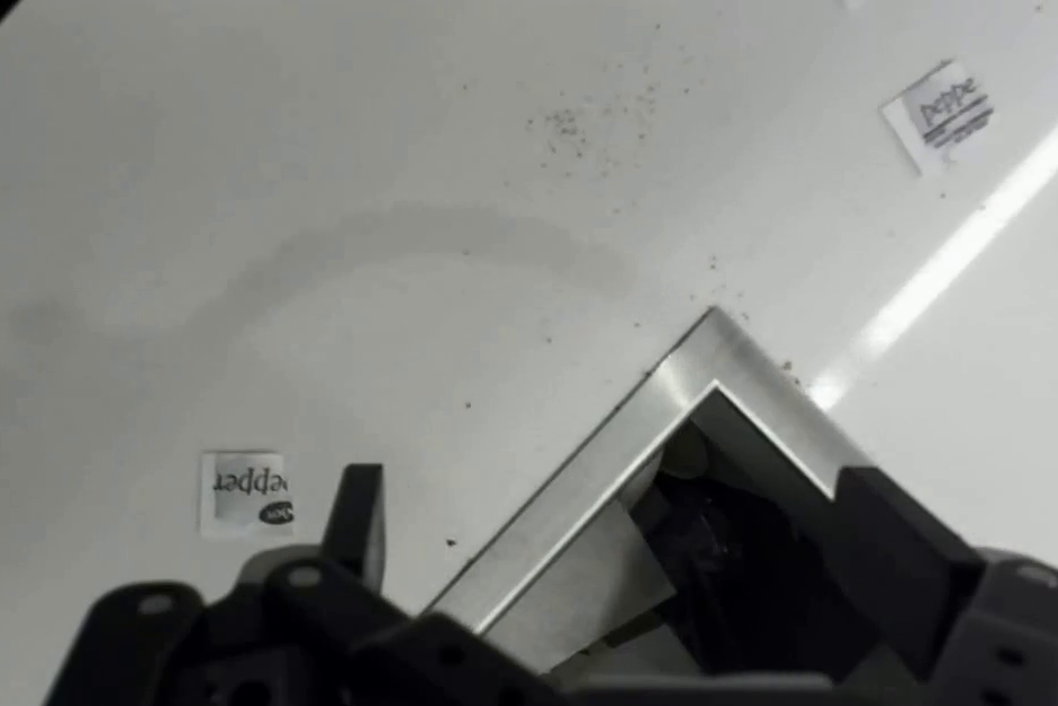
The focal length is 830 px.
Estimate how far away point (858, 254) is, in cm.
25.3
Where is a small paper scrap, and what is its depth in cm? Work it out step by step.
Position in the image: (937, 114)
Edge pixels: (904, 144), (983, 89)
Size in pixels = √((983 - 904)² + (144 - 89)²) = 96 px
Real size ≈ 2.9 cm
Depth = focal length · real size / size in pixels = 830 · 2.9 / 96 = 25.1 cm
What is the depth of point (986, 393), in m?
0.260
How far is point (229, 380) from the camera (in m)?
0.244
